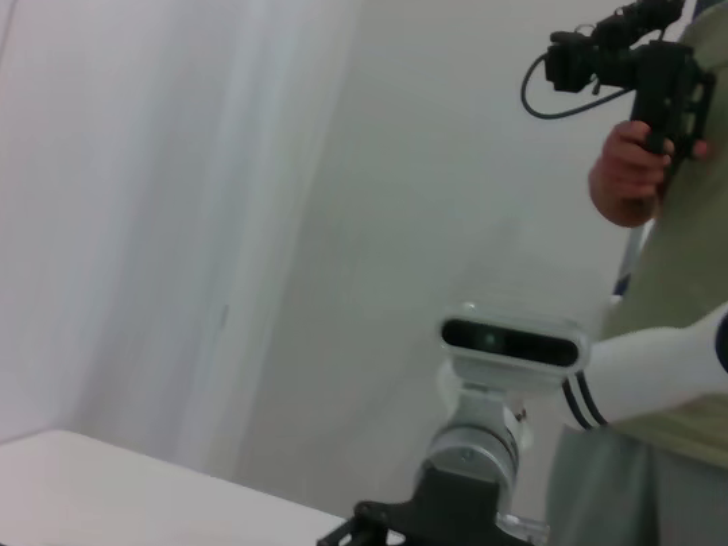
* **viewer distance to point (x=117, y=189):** 898 mm.
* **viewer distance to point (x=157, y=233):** 1029 mm.
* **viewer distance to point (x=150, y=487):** 839 mm.
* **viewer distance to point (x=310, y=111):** 1564 mm.
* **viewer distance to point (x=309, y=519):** 876 mm.
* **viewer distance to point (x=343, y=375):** 1711 mm.
